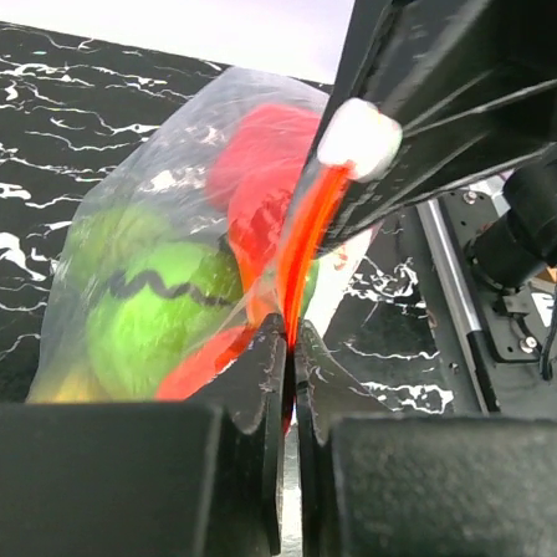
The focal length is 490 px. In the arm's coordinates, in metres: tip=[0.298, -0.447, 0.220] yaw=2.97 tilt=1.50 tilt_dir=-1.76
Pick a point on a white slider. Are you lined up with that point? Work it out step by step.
White slider: at (363, 138)
Going straight down, the gripper lands at: (294, 330)
Error right in the picture ≈ -0.003 m
Error up in the picture ≈ 0.017 m
Picture right, in the arm's axes = (cos(yaw), sin(yaw)) = (cos(2.97), sin(2.97)) = (-0.985, 0.171)
Picture up, in the arm's axes = (-sin(yaw), cos(yaw)) = (-0.171, -0.985)
Move = error right × picture right + error up × picture up = -0.003 × (-0.985, 0.171) + 0.017 × (-0.171, -0.985) = (0.000, -0.017) m
New position = tip + move = (0.298, -0.447) + (0.000, -0.017) = (0.298, -0.464) m
Distance to move = √(0.000² + (-0.017)²) = 0.017 m
Lined up (within 0.02 m)? 0.017 < 0.02, so yes
